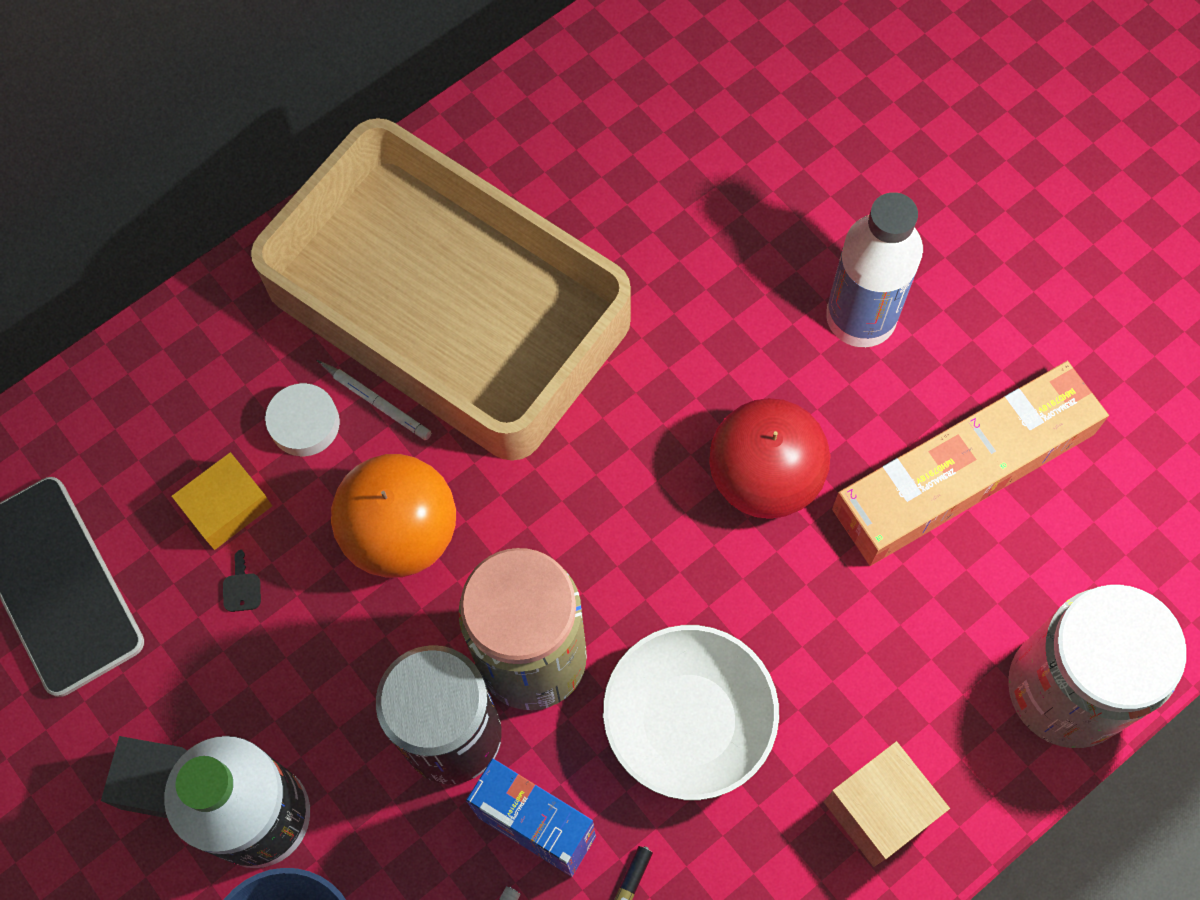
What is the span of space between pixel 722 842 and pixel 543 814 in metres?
0.142

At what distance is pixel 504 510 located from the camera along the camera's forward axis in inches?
42.95

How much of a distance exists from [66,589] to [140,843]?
181 millimetres

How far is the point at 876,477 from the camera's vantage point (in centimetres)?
105.3

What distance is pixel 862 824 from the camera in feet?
3.154

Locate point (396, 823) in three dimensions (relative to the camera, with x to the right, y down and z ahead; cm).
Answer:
(-13.3, 24.4, 101.8)

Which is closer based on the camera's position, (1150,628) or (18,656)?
(1150,628)

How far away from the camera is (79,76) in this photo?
1053 mm

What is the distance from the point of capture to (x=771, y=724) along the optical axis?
1004 mm

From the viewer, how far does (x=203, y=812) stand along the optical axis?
0.897 m

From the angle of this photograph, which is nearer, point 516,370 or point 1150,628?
point 1150,628

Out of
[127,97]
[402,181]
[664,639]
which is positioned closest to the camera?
[664,639]

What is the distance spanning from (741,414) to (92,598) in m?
0.459

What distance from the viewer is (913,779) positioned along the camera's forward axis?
97.0cm

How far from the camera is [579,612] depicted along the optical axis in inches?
36.79

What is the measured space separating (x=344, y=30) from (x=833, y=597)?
57.3 centimetres

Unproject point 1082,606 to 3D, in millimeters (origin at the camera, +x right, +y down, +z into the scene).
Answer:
(288, 93, 931)
